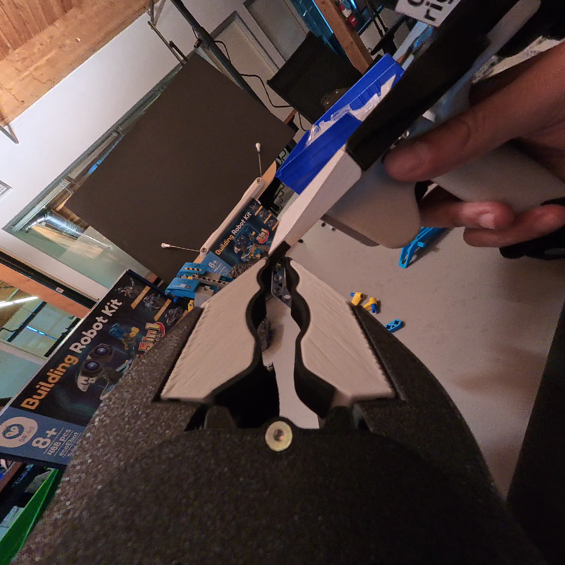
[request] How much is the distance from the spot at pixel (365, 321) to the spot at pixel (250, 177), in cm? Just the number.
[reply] 51.0
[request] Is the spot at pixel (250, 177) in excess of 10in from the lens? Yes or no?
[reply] Yes
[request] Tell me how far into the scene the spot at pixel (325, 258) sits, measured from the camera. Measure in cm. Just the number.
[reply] 38.1
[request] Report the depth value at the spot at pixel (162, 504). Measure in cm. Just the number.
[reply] 4.2
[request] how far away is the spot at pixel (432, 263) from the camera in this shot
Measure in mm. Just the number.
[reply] 222
